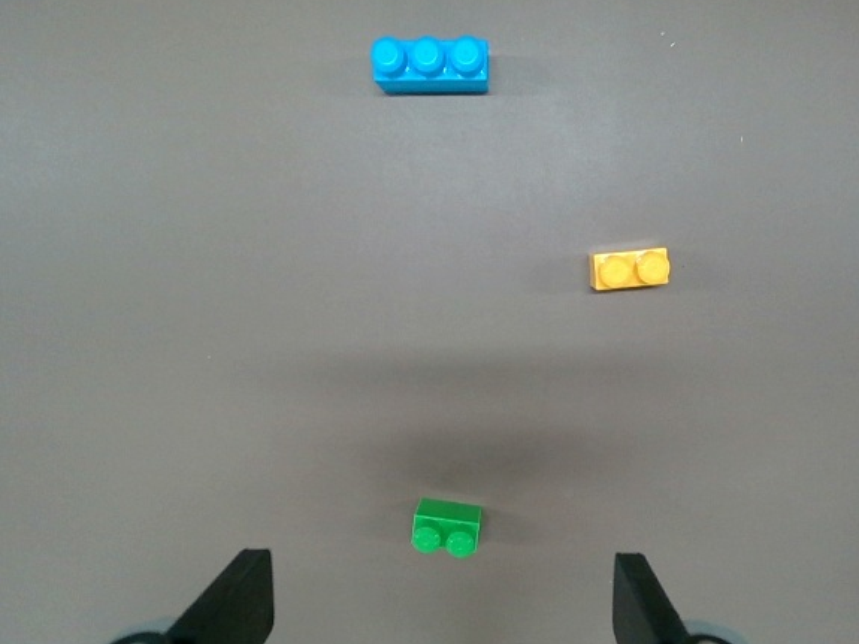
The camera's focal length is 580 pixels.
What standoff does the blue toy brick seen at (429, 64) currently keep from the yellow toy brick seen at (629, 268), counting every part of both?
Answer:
around 163 millimetres
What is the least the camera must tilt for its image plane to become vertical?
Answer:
around 78°
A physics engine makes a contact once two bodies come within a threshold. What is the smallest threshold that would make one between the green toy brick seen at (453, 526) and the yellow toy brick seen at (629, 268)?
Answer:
around 243 millimetres
